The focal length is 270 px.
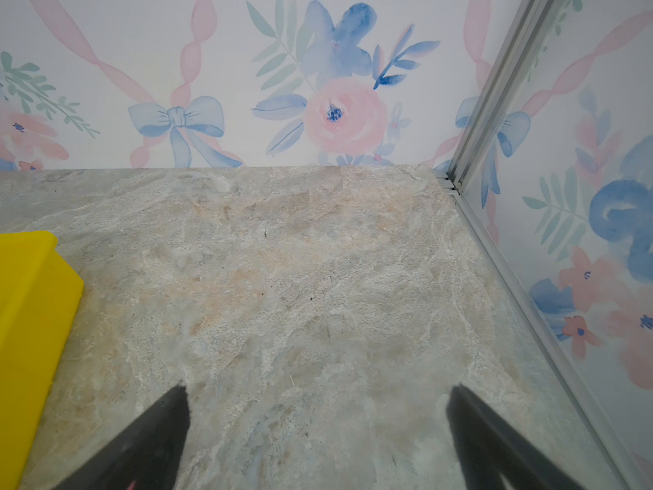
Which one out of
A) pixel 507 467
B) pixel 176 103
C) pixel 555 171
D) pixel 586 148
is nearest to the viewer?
pixel 507 467

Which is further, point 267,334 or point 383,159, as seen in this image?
point 383,159

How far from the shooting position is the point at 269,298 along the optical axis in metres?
0.33

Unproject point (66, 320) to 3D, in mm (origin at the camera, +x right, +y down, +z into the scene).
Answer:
(-268, 73, 279)

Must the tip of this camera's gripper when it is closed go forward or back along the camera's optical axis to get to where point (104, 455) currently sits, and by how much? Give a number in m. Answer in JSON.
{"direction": "back", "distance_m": 0.030}

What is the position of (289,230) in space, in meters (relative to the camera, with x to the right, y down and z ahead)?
(-0.055, -0.020, 0.398)

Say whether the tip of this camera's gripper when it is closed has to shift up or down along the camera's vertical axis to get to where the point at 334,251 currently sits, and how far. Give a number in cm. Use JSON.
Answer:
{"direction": "up", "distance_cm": 4.2}

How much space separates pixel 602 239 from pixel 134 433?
17.27 inches

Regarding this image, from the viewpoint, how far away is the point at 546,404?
276mm

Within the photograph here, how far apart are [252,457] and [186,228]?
279 millimetres

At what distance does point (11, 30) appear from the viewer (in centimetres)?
34.0

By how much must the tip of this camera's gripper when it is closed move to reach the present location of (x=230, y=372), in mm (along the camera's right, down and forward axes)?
(-93, 68, 178)

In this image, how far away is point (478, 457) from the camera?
0.08m

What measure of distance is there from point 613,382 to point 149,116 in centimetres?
69.1

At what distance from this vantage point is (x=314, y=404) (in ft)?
0.85

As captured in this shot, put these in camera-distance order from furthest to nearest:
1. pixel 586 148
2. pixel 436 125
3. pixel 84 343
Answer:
pixel 436 125 > pixel 586 148 > pixel 84 343

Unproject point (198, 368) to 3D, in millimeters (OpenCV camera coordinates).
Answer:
(-128, 115, 272)

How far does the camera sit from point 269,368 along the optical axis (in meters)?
0.28

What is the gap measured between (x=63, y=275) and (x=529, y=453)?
386 mm

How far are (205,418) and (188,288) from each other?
138 millimetres

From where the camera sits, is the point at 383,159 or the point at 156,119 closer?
the point at 156,119

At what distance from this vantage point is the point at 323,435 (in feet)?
0.81

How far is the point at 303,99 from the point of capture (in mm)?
436

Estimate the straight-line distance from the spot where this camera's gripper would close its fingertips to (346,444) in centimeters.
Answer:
18.8

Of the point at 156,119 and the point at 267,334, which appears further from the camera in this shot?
the point at 156,119

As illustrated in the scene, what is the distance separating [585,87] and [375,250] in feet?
1.00

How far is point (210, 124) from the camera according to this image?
1.465ft
